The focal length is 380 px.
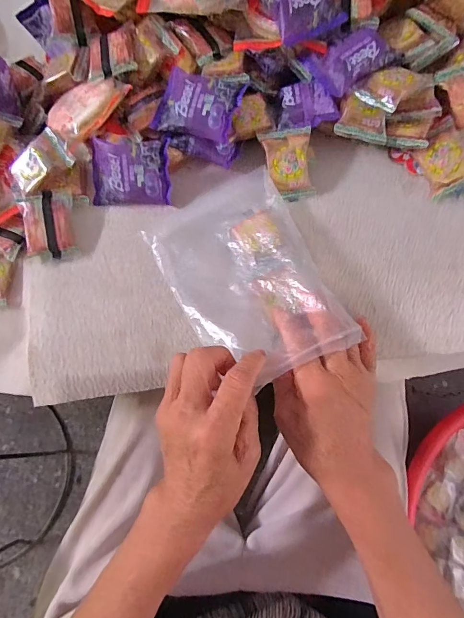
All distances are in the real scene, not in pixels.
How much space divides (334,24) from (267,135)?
11.3 cm

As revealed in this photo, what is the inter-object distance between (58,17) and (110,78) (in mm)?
87

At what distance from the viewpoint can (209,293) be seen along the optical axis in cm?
35.4

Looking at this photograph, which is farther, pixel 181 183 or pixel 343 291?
pixel 181 183

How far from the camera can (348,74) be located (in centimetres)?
36.1

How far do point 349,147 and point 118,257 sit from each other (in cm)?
26.6

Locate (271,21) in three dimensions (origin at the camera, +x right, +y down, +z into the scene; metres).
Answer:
(0.037, -0.275, 0.366)

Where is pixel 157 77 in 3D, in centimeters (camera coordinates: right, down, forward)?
(-7.7, -24.0, 39.8)

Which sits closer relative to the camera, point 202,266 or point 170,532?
point 170,532

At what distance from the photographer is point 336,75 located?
1.203ft

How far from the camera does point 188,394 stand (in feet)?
0.870

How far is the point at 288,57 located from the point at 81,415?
73.3cm

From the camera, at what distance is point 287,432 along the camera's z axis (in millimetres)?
295

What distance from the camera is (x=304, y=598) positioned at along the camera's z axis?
0.342m

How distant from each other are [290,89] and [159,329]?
0.273 meters

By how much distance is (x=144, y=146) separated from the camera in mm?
362

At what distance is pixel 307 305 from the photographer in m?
0.309

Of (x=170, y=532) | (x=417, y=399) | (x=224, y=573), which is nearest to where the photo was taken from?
(x=170, y=532)

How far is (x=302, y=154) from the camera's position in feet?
1.229

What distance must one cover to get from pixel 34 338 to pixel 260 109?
12.20 inches

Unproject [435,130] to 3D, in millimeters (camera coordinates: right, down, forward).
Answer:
(203, -179, 385)

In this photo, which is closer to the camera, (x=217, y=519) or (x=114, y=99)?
(x=217, y=519)

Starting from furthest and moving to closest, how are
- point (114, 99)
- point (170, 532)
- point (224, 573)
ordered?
point (114, 99) → point (224, 573) → point (170, 532)
